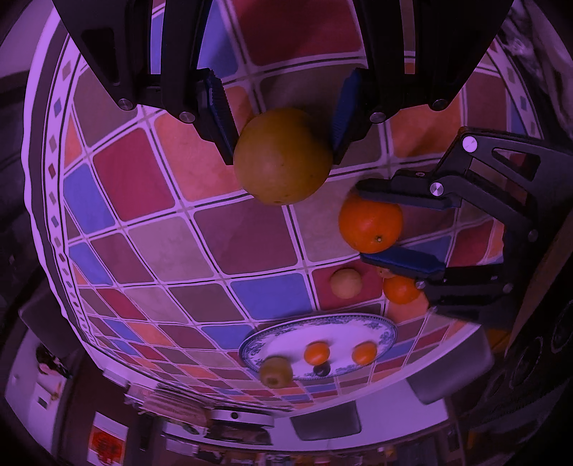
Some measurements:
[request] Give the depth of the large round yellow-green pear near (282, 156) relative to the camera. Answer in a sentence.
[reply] From where the picture was taken, the large round yellow-green pear near (282, 156) is about 4 inches away.
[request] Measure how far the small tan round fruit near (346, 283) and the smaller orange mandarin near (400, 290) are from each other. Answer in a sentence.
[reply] Going straight from the small tan round fruit near (346, 283) to the smaller orange mandarin near (400, 290) covers 2 inches.
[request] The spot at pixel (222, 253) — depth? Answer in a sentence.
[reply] The spot at pixel (222, 253) has a depth from the camera of 7 inches.
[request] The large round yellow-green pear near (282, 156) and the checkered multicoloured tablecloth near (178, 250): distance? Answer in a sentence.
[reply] The large round yellow-green pear near (282, 156) and the checkered multicoloured tablecloth near (178, 250) are 5 inches apart.
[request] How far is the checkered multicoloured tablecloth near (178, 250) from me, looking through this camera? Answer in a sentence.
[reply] Looking through the camera, the checkered multicoloured tablecloth near (178, 250) is about 7 inches away.
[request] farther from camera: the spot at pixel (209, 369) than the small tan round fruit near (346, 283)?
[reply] Yes.
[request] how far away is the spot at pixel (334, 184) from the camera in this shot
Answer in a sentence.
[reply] From the lens, the spot at pixel (334, 184) is about 6 inches away.
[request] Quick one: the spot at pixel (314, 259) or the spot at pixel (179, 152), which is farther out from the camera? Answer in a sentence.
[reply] Between the spot at pixel (179, 152) and the spot at pixel (314, 259), the object deeper in the scene is the spot at pixel (314, 259).
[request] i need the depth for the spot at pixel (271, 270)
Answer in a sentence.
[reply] The spot at pixel (271, 270) sits 7 inches from the camera.
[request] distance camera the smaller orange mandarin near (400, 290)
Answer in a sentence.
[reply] From where the picture was taken, the smaller orange mandarin near (400, 290) is about 6 inches away.
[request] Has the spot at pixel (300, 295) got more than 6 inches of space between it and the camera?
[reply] Yes.
